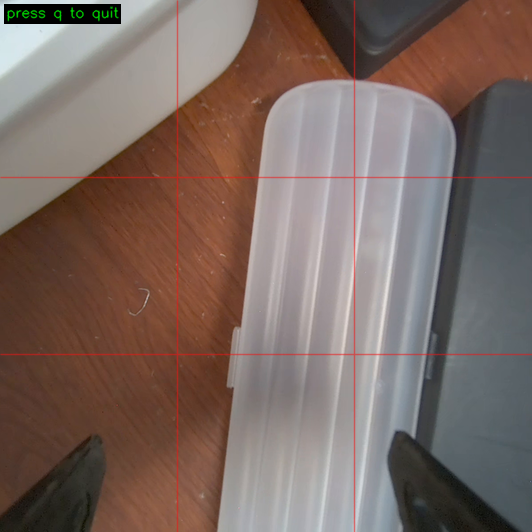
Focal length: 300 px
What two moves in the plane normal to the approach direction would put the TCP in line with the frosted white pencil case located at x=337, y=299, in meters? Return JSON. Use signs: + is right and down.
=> {"right_m": 0.040, "down_m": -0.018}
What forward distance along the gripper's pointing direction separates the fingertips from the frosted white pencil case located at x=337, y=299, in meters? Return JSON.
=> {"result_m": 0.053}
